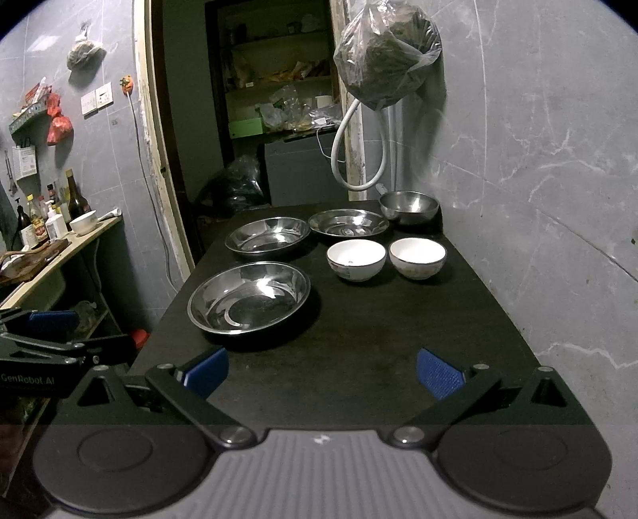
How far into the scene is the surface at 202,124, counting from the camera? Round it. Around 1.79 meters.
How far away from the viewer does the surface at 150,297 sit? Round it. Maybe 1.22 meters.
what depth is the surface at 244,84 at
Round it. Maybe 1.78 meters.
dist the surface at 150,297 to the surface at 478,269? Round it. approx 1.32 meters
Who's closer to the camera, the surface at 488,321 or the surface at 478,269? Closer: the surface at 488,321
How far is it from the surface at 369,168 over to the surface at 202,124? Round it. roughly 1.51 meters
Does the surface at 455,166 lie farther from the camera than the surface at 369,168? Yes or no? No.
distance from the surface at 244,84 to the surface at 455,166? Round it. About 1.97 meters.
